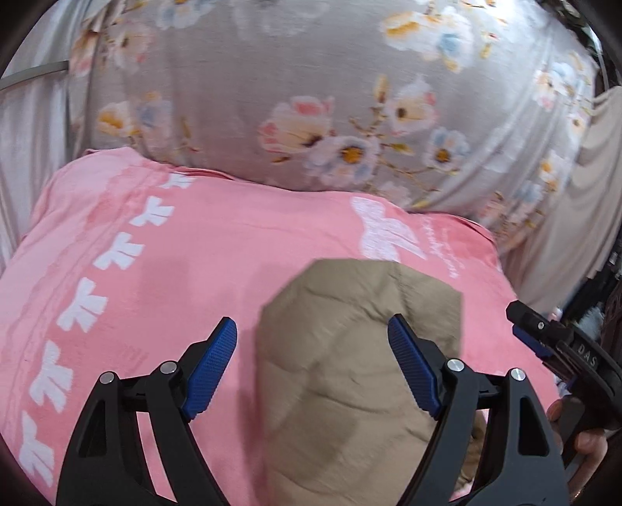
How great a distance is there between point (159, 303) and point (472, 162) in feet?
3.009

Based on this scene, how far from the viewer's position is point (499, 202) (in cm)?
69.4

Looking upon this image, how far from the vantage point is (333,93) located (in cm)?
47.8

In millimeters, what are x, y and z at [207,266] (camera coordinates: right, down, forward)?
(-191, 25, 413)

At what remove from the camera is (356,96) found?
0.490 meters

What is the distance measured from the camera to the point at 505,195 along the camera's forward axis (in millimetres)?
665

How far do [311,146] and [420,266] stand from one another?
420mm

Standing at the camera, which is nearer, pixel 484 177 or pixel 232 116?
pixel 232 116

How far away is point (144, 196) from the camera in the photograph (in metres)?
0.496

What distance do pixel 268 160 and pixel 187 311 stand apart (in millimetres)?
456

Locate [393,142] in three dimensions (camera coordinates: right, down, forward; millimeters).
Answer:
(238, -320, 613)

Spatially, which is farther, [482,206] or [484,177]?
[482,206]

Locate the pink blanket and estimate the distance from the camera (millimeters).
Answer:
(218, 249), 452 millimeters

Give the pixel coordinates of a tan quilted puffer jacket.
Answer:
(350,370)

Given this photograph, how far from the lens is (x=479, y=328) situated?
43.2 cm

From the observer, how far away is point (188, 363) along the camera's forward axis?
0.241ft

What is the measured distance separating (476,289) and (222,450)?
683mm

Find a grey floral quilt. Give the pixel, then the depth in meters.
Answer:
[311, 97], 0.482 meters

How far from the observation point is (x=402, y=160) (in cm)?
65.7

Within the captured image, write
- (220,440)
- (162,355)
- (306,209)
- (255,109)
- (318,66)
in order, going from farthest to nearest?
(306,209) → (255,109) → (318,66) → (162,355) → (220,440)
